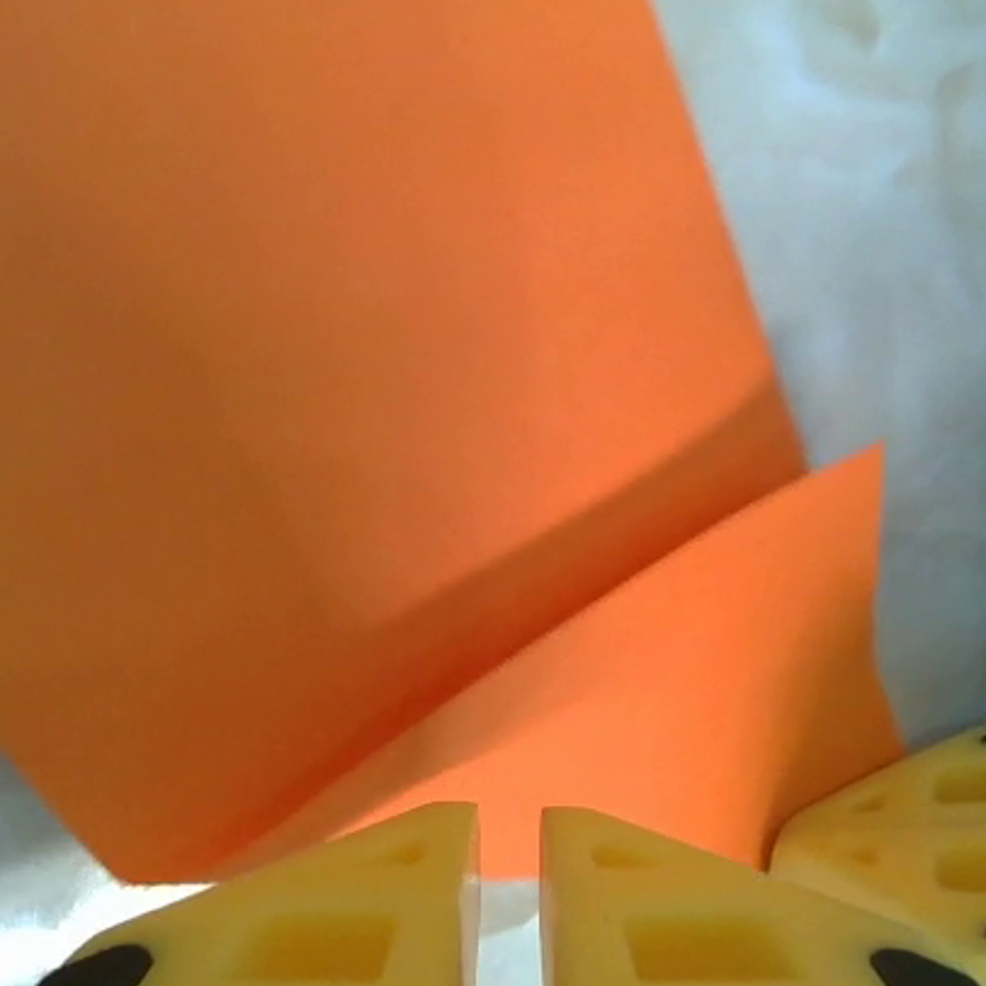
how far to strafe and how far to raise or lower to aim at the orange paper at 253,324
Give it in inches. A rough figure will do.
Correction is 1 inch left and 2 inches up.
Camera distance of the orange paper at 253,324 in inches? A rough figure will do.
The camera is 4 inches from the orange paper at 253,324.
